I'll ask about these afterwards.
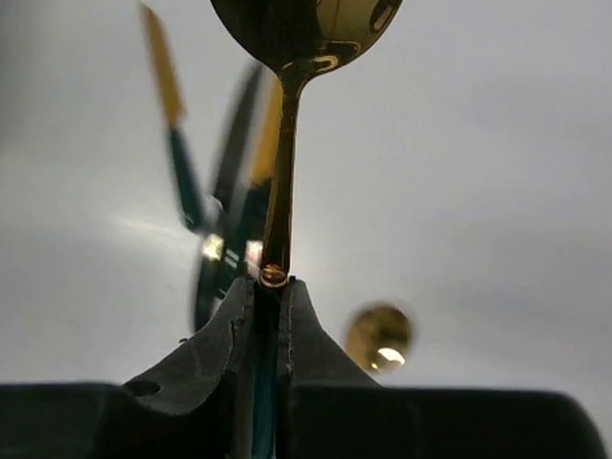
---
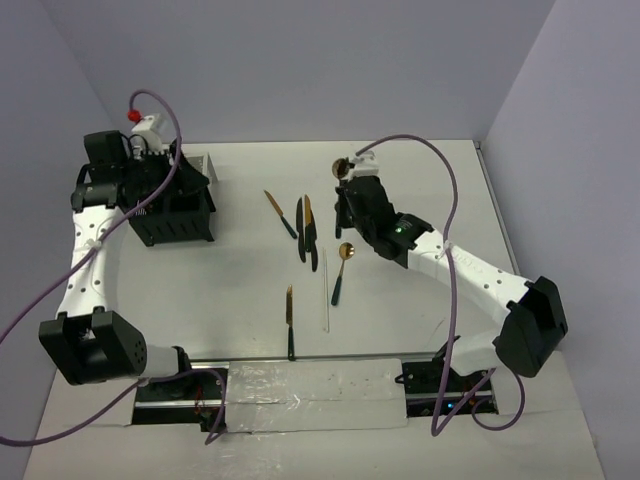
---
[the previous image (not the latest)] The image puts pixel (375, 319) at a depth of 34.5 centimeters.
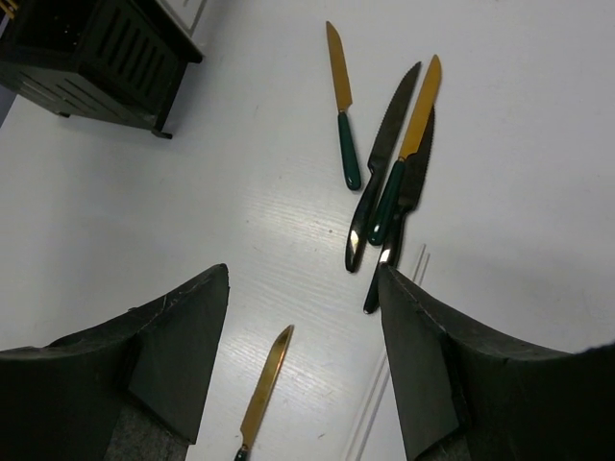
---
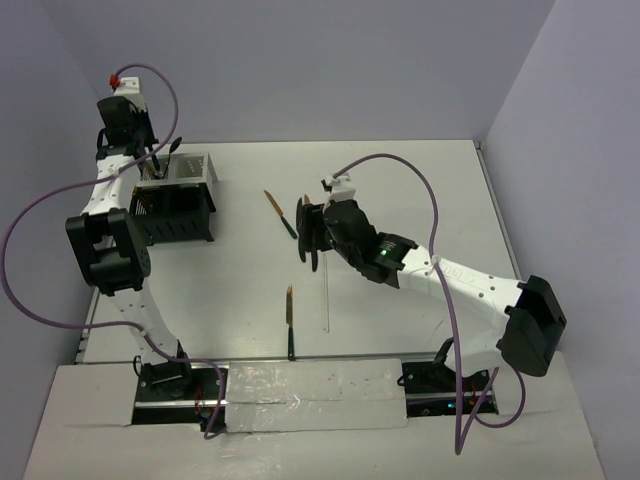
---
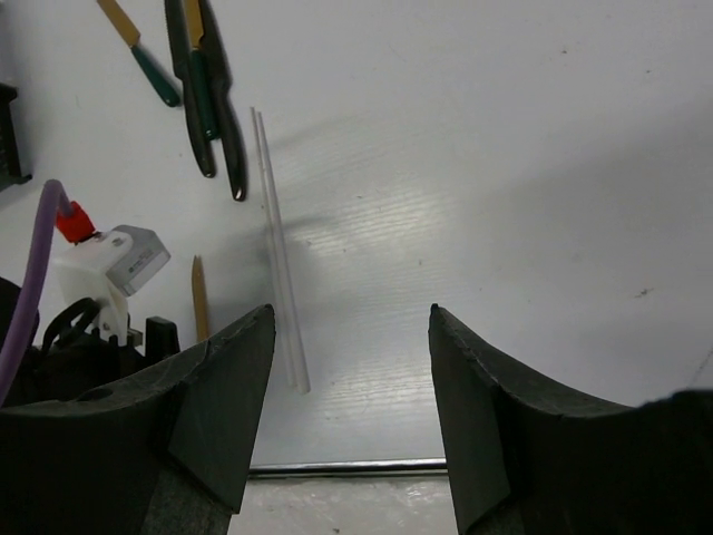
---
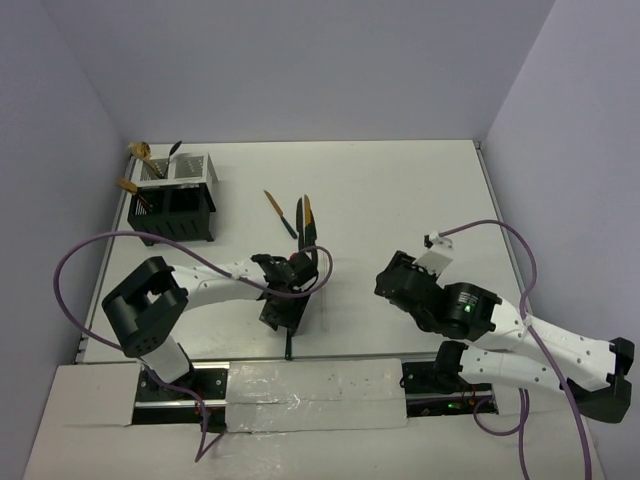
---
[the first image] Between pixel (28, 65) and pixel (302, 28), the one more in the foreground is pixel (302, 28).
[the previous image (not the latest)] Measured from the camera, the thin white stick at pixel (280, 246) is 35.5 centimeters away.
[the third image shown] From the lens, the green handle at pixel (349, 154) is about 35.9 centimeters away.
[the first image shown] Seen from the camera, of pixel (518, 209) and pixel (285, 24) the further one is pixel (518, 209).
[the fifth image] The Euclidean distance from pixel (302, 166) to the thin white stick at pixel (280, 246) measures 6.7 centimeters.
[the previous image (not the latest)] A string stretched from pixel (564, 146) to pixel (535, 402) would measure 24.5 centimeters.
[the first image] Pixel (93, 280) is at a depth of 37.8 centimeters.
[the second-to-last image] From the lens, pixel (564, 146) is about 27.2 centimeters away.
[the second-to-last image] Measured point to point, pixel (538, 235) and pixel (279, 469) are 27.2 centimeters apart.
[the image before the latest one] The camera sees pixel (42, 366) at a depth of 25.0 centimeters.
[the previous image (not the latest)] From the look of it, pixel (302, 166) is 34.7 centimeters from the camera.
